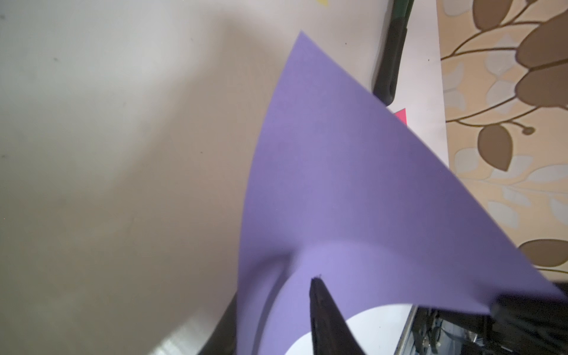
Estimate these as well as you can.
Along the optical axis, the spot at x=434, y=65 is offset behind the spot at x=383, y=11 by 15.1 cm.
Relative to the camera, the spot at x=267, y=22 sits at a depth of 12.1 cm.
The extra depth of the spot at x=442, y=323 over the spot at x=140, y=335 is 26.1 cm.
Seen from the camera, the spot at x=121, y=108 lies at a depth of 7.7 cm.
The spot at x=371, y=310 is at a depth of 21.9 cm.
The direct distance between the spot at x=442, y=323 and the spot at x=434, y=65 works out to 44.6 cm.
